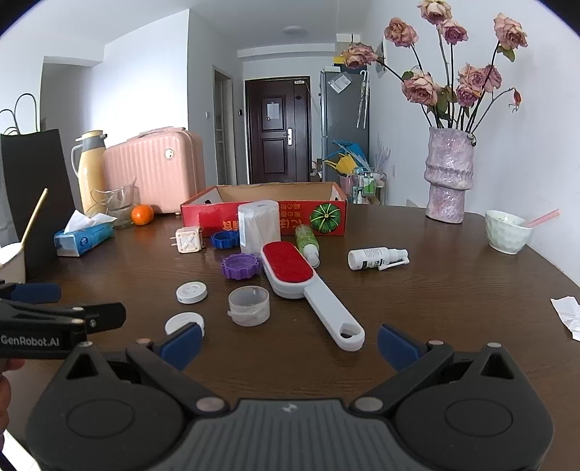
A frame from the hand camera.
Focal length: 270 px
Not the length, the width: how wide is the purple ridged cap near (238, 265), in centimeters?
5.1
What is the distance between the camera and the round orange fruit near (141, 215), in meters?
0.610
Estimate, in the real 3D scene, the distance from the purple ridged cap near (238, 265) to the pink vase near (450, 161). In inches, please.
20.9
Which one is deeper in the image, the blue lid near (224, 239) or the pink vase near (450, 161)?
pink vase
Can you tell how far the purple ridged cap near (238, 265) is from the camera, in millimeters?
370
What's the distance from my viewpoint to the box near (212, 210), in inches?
19.3
